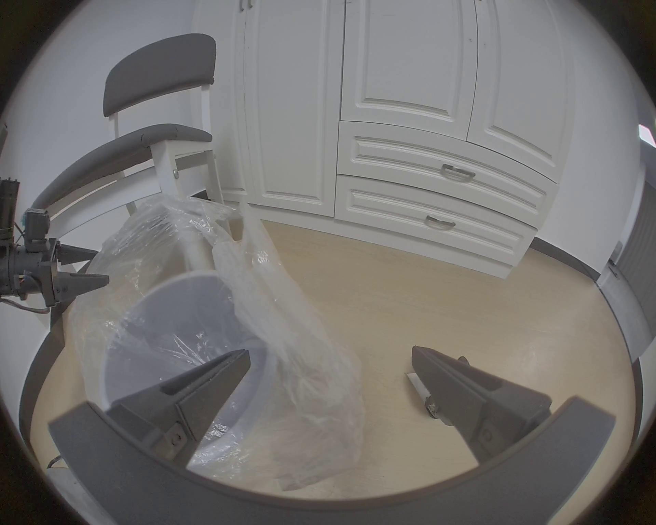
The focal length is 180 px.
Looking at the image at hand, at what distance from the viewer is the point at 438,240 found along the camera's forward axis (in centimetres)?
60.2

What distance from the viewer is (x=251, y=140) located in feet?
2.021

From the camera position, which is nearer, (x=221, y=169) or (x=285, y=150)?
(x=285, y=150)

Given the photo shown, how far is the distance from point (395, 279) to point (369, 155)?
0.420m

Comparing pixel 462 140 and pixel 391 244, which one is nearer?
pixel 462 140

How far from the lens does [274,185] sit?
2.354 ft

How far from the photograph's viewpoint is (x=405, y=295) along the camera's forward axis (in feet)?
1.685

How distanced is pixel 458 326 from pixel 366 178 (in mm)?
554

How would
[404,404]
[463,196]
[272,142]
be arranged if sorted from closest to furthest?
[404,404] < [463,196] < [272,142]

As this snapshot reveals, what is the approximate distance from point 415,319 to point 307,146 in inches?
26.37

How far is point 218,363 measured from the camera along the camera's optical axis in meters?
0.067

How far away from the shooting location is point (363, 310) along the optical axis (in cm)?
47.1

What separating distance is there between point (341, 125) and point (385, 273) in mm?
514

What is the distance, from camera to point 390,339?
40.2cm

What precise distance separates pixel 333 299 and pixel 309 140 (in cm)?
54.8

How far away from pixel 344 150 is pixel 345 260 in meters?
0.383

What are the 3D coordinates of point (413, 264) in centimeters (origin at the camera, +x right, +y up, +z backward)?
(32.5, -0.5, -64.0)

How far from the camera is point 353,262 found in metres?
0.634

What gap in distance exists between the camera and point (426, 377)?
0.073 meters

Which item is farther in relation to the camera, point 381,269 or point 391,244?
point 391,244

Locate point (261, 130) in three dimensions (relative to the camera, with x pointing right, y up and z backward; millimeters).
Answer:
(-264, 524, -577)

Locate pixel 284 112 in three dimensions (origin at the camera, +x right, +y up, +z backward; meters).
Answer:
(-0.157, 0.540, -0.511)

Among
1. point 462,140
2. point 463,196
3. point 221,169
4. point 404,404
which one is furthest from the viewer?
point 221,169
